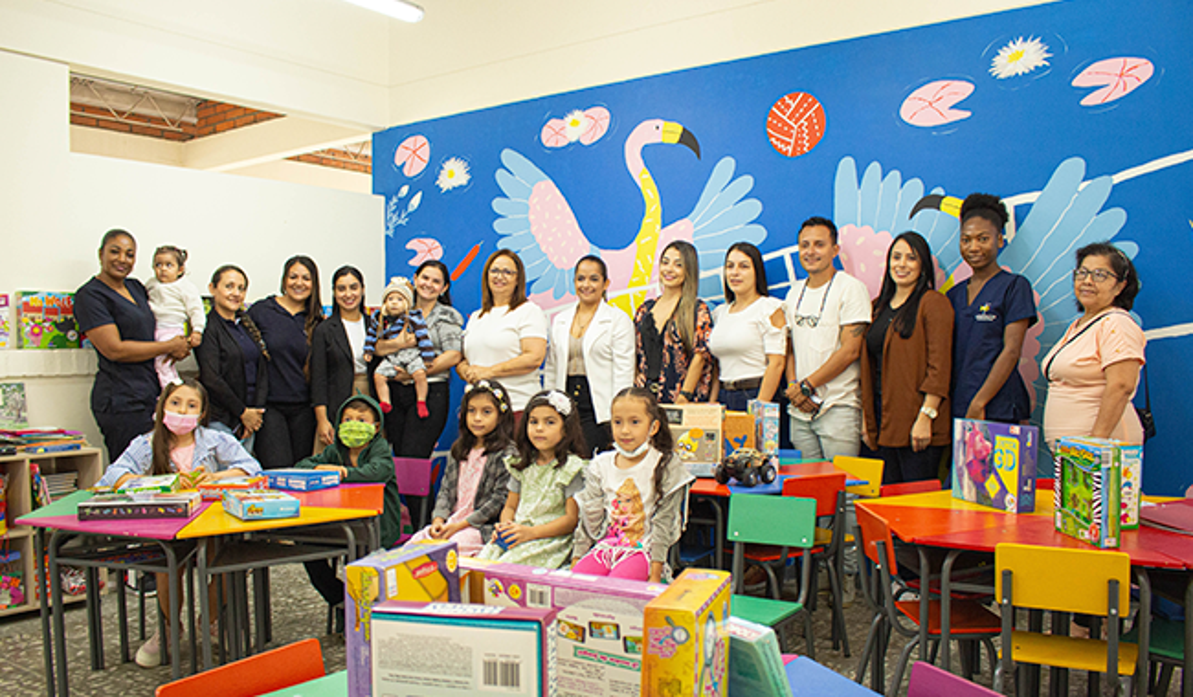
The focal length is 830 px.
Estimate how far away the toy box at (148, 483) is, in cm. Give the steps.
Endpoints: (117, 488), (180, 484)
Real size ~ 24.6 cm
Size in pixels = sqrt((180 - 117)**2 + (488 - 484)**2) = 63 px
Depth = focal length * real size / size in pixels = 830 * 24.6 / 63 = 324.1 cm
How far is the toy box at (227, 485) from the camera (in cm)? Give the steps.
Endpoints: (199, 493), (267, 481)
Real size ~ 28.4 cm
Size in pixels = sqrt((267 - 199)**2 + (493 - 481)**2) = 69 px
Depth = focal length * real size / size in pixels = 830 * 28.4 / 69 = 341.6 cm
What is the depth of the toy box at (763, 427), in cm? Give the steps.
Endpoints: (763, 401), (762, 452)
Real size ~ 23.6 cm
Size in pixels = sqrt((763 - 762)**2 + (452 - 401)**2) = 51 px
Depth = focal length * real size / size in pixels = 830 * 23.6 / 51 = 384.1 cm
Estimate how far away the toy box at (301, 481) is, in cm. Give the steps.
Endpoints: (262, 474), (340, 481)
Real size ~ 34.6 cm
Size in pixels = sqrt((340 - 262)**2 + (481 - 474)**2) = 78 px
Depth = focal length * real size / size in pixels = 830 * 34.6 / 78 = 368.2 cm
